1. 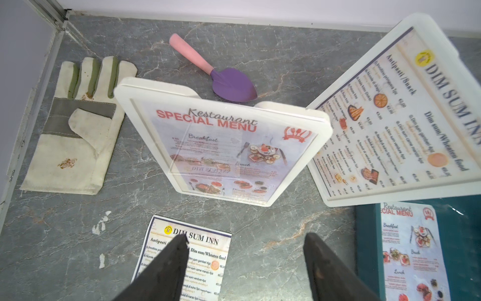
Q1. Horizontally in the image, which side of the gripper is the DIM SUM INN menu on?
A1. right

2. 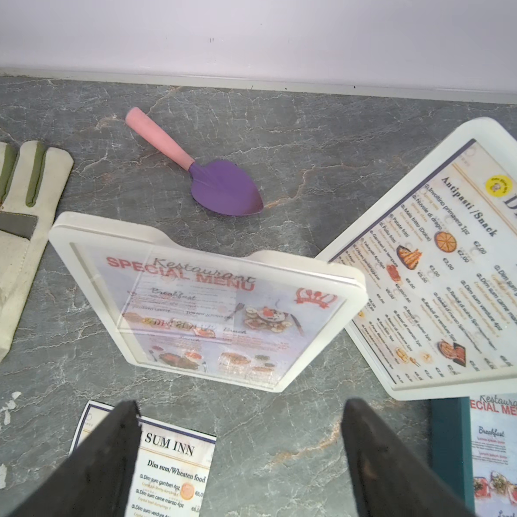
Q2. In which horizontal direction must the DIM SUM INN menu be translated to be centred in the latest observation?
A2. right

